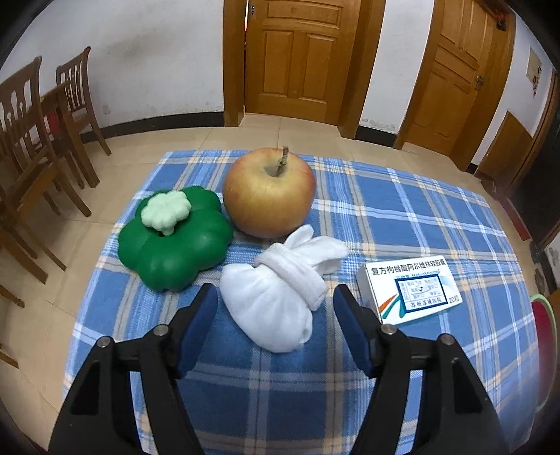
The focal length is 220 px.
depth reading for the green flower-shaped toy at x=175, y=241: 13 centimeters
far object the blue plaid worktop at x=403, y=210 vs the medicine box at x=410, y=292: the blue plaid worktop
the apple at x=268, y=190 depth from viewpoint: 13 centimeters
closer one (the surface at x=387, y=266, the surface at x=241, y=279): the surface at x=241, y=279
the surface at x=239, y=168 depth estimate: 14 centimeters
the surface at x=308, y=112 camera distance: 154 centimeters
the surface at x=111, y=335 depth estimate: 11 centimeters
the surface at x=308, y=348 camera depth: 12 centimeters
